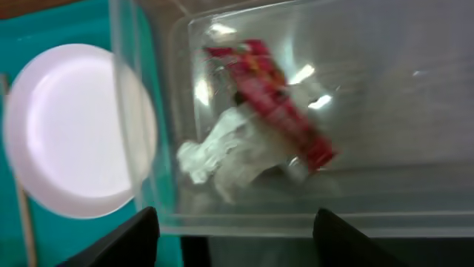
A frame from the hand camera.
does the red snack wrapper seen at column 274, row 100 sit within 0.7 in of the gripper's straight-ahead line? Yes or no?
No
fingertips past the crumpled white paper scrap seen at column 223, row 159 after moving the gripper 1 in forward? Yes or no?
No
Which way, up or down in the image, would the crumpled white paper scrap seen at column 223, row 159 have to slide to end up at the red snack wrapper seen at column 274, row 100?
up
